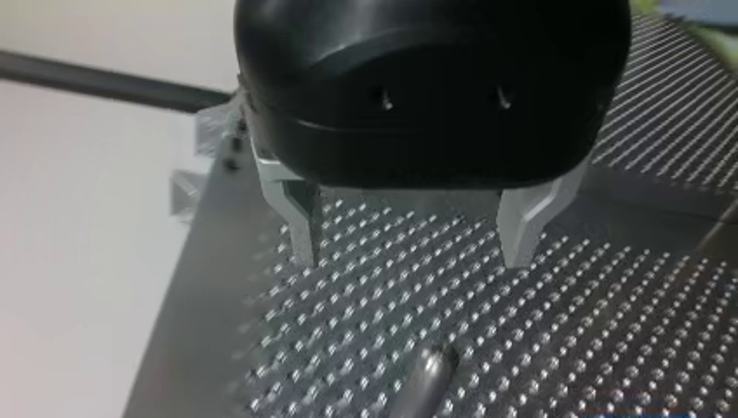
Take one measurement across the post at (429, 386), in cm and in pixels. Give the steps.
Physical span ≈ 1.1 cm
Edge pixels: (409, 375), (444, 394)
Apparent span = √((444 − 409)² + (394 − 375)²) = 40 px
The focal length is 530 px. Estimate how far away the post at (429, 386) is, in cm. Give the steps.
Distance from the camera = focal length × physical span ÷ apparent span = 530 × 1.1 ÷ 40 = 14.6 cm
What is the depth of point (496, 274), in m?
0.41
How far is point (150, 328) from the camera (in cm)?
31.6
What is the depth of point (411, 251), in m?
0.41
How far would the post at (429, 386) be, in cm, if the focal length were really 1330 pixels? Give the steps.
Distance from the camera = focal length × physical span ÷ apparent span = 1330 × 1.1 ÷ 40 = 36.6 cm
